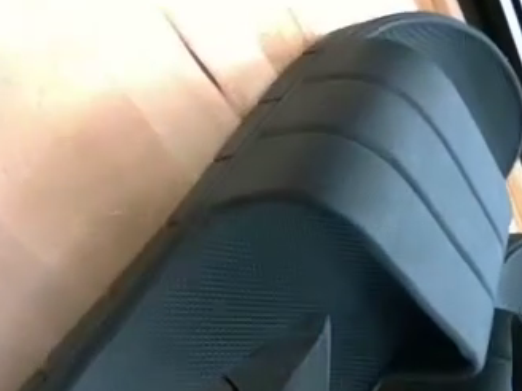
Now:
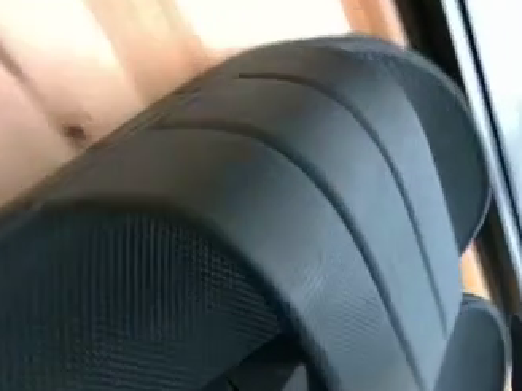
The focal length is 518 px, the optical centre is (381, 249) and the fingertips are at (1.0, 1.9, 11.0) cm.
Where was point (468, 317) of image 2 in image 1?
out of view
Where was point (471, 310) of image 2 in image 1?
out of view
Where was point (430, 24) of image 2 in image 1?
[485, 6]
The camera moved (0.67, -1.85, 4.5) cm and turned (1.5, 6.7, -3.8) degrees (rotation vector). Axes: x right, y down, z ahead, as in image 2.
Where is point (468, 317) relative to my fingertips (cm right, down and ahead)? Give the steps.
Match in image 1: out of view, so can't triangulate
Depth ≈ 20.3 cm
Right of the camera = (x - centre x) · depth / focal length = (468 - 381) · 20.3 / 518 = 3.4 cm
Down from the camera = (y - centre y) · depth / focal length = (317 - 249) · 20.3 / 518 = 2.7 cm
From the fingertips = (right, down, depth) - fingertips = (3.4, 2.7, 20.3) - (1.0, 1.9, 11.0) = (2.4, 0.8, 9.3) cm
Is that point where the fingertips would close? no
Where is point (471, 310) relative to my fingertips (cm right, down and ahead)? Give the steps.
Match in image 1: out of view, so can't triangulate
Depth ≈ 20.4 cm
Right of the camera = (x - centre x) · depth / focal length = (471 - 381) · 20.4 / 518 = 3.5 cm
Down from the camera = (y - centre y) · depth / focal length = (310 - 249) · 20.4 / 518 = 2.4 cm
From the fingertips = (right, down, depth) - fingertips = (3.5, 2.4, 20.4) - (1.0, 1.9, 11.0) = (2.5, 0.5, 9.4) cm
Is that point where the fingertips would close? no
